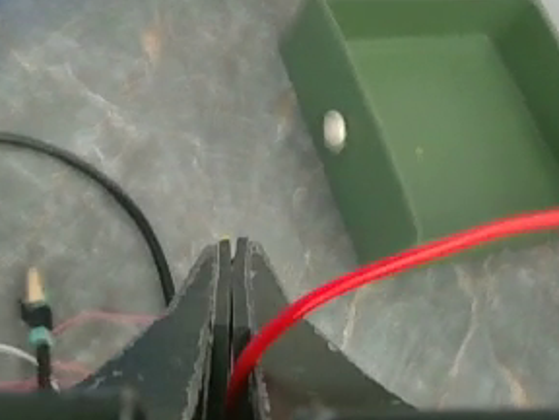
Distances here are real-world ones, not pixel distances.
the point at (259, 135)–the point at (402, 166) distance: 10.5 cm
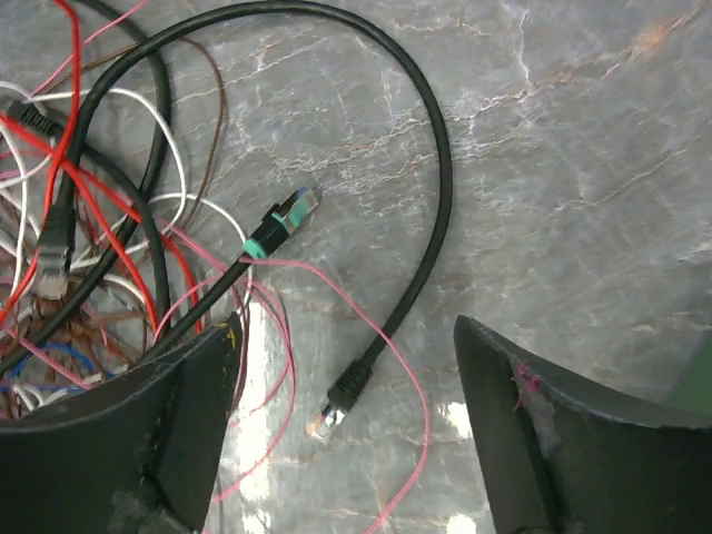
the point at (628, 407)–the point at (283, 401) distance: 17.2 cm
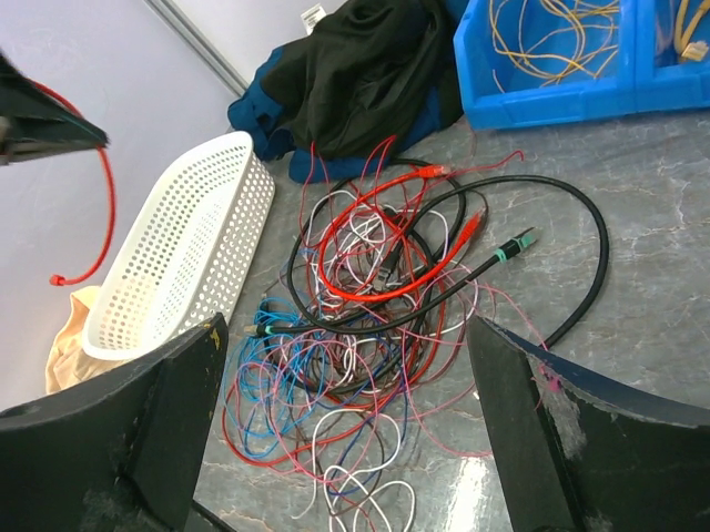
the point at (302, 223)–the point at (145, 505) distance: 51.7 cm
